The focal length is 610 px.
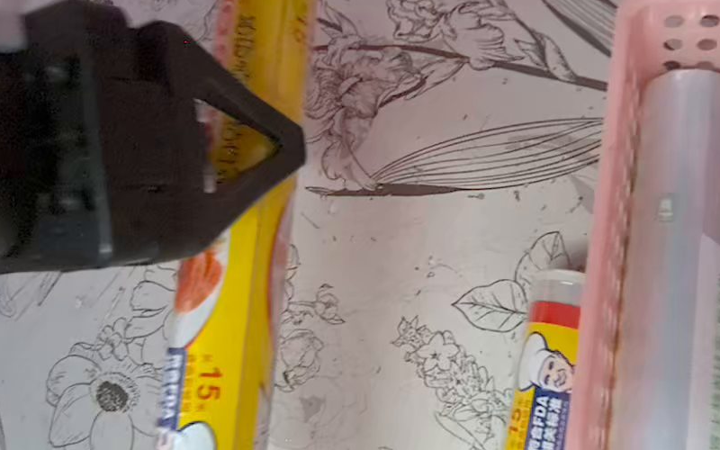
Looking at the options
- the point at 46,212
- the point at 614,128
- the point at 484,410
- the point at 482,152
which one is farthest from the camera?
the point at 482,152

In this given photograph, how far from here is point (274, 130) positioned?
0.23 meters

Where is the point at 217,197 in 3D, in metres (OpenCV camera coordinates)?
(-0.040, -0.008, 0.198)

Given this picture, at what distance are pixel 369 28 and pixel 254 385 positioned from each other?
244mm

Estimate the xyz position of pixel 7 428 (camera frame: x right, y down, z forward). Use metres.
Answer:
(-0.202, 0.114, 0.423)

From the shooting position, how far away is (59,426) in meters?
0.41

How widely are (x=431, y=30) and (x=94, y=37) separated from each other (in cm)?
24.9

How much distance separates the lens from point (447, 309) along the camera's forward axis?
320 millimetres

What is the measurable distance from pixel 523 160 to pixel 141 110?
209 mm

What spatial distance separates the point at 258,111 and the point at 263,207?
0.112ft

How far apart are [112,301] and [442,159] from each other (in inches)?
8.73

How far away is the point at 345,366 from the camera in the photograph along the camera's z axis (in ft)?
1.10

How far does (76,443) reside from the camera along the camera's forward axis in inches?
15.63

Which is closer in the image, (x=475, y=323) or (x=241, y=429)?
(x=241, y=429)

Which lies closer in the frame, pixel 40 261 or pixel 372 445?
pixel 40 261

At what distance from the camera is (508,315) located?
30.4 cm

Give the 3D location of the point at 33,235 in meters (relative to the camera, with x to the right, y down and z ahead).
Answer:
(-0.080, 0.002, 0.179)

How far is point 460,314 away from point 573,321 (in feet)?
0.26

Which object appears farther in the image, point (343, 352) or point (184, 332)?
point (343, 352)

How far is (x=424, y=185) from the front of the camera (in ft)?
1.14

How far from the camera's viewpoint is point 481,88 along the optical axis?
352mm

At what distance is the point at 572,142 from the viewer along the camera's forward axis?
31.6 cm

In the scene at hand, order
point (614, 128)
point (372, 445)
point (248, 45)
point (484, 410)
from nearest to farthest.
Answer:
point (614, 128), point (248, 45), point (484, 410), point (372, 445)
